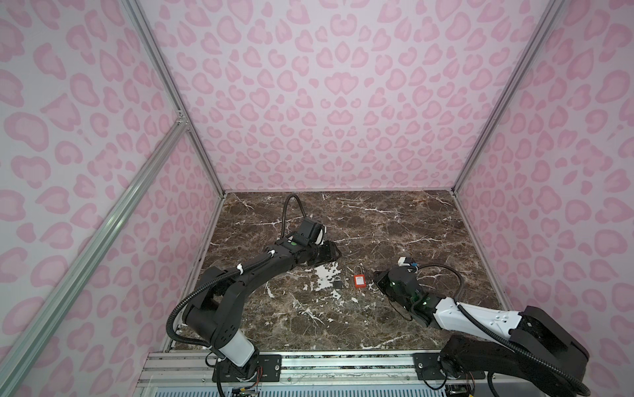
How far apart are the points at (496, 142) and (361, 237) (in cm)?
65.9
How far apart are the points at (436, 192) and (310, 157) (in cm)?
64.4
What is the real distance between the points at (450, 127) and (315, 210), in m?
0.67
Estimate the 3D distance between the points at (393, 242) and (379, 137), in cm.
45.0
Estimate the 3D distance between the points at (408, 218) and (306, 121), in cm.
61.2
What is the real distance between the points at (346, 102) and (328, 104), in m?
0.07
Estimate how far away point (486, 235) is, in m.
1.07
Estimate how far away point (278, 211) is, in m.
1.15
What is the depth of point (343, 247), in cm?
102.4
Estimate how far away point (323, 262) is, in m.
0.79
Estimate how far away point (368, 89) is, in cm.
90.4
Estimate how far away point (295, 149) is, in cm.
109.3
